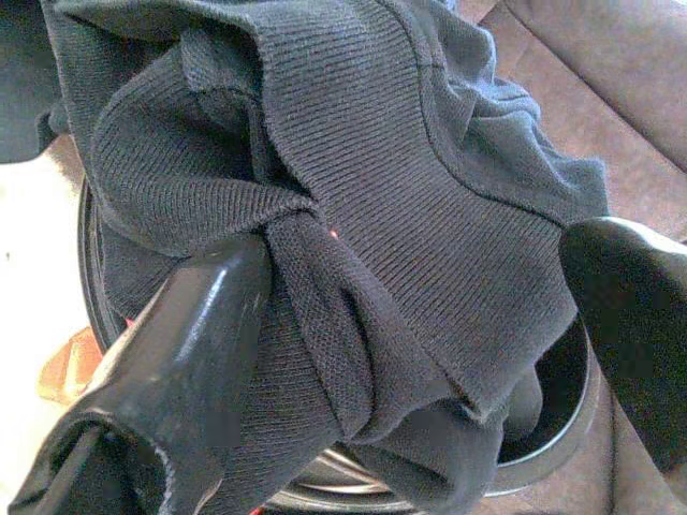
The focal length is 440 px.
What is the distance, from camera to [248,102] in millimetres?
102

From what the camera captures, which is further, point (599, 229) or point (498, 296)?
point (498, 296)

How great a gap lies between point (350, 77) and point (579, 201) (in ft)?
0.27

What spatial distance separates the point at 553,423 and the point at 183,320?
259 millimetres

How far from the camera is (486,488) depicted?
14.9 cm

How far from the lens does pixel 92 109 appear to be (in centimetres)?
11.1

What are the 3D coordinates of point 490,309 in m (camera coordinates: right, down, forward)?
(0.041, 0.016, 0.122)

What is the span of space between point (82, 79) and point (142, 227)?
4.4 cm

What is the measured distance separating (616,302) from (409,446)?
71mm

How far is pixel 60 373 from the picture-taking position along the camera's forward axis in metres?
0.42

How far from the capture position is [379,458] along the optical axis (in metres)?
0.14

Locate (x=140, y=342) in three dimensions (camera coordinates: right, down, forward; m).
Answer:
(-0.028, 0.013, 0.060)

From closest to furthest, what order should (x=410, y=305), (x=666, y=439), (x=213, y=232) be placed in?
(x=666, y=439), (x=213, y=232), (x=410, y=305)

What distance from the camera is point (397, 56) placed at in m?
0.12

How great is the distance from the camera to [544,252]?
13.0 cm

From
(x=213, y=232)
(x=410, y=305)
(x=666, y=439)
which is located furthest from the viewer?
(x=410, y=305)

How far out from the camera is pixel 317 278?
102mm

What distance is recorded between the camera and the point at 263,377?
0.09 metres

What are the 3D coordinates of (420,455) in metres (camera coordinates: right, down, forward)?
(0.022, 0.059, 0.125)

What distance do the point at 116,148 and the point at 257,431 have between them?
7.0 cm

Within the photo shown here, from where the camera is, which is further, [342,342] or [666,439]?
[342,342]

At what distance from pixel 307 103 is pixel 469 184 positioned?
5.5cm
